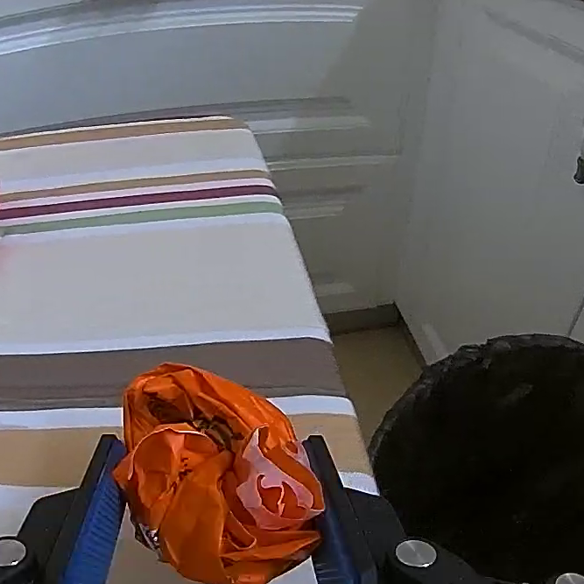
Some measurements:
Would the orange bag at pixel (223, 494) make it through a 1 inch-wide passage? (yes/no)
no

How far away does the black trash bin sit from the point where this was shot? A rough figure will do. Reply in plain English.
12 inches or so.

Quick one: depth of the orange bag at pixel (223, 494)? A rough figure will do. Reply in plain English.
Roughly 4 inches.

